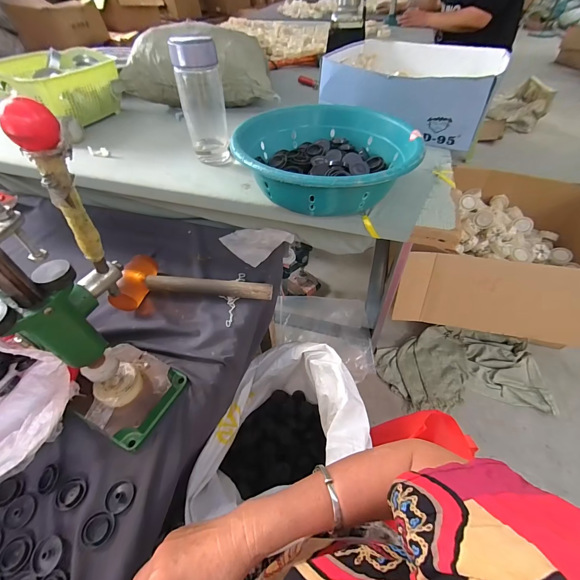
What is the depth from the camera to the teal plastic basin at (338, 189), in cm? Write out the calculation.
Opposite edges: (230, 152), (425, 152)
Physical span parallel to the image plane ≈ 29.0 cm
Apparent span = 425 − 230 = 195 px
Focal length ≈ 290 px
Depth = focal length × physical span ÷ apparent span = 290 × 29.0 ÷ 195 = 43.1 cm
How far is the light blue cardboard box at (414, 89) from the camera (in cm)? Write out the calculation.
Opposite edges: (318, 84), (490, 101)
Physical span parallel to the image plane ≈ 37.4 cm
Apparent span = √((490 − 318)² + (101 − 84)²) = 173 px
Depth = focal length × physical span ÷ apparent span = 290 × 37.4 ÷ 173 = 62.7 cm
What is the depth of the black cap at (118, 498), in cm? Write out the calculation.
Opposite edges: (120, 481), (120, 514)
Physical span parallel to the image plane ≈ 3.9 cm
Apparent span = 514 − 481 = 33 px
Depth = focal length × physical span ÷ apparent span = 290 × 3.9 ÷ 33 = 34.3 cm
